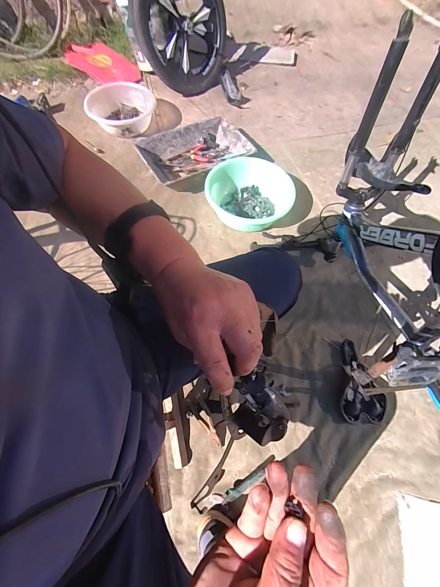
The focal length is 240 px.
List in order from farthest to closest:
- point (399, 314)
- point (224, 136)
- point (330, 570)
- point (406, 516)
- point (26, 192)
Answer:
point (224, 136) → point (406, 516) → point (399, 314) → point (26, 192) → point (330, 570)

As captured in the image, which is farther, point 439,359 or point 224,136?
point 224,136

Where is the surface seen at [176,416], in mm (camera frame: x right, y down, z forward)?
(-128, 359, 715)

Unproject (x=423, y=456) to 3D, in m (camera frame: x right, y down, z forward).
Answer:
(0.581, 0.465, 0.695)

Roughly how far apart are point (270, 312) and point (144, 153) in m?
1.110

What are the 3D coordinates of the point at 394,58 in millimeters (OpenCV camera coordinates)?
(343, -461, 479)

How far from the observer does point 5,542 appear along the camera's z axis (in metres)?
0.133

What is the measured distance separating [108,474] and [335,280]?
0.910 metres

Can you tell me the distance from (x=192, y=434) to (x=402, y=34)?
3.322 feet

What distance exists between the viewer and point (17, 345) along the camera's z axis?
15.4 centimetres

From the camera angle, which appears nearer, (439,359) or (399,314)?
(439,359)

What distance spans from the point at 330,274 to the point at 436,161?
31.89 inches

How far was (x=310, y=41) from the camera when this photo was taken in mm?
1291

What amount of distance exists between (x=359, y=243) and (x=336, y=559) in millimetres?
764

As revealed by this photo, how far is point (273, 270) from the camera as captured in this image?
420 mm

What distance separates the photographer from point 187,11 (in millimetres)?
1759

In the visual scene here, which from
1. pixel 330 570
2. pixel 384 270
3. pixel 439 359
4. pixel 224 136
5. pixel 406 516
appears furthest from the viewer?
pixel 224 136

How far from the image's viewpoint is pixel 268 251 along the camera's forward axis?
42.4 centimetres

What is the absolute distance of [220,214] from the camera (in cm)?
98.3

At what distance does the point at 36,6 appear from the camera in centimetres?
154.3

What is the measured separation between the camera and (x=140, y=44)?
1383 mm

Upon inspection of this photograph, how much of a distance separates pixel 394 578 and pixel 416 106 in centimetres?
112.1

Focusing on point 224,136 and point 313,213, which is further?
point 224,136
